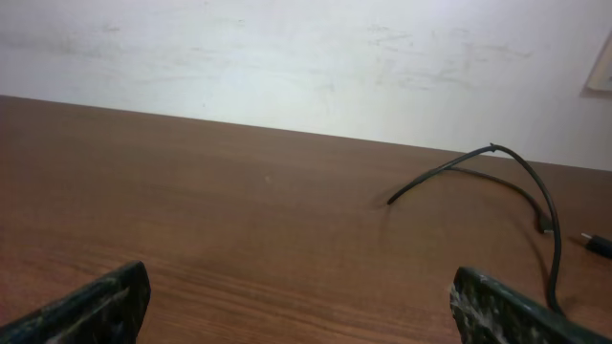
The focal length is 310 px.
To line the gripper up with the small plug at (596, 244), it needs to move thirty-five centimetres to the right.
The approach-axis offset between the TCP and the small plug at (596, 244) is twenty-three centimetres.
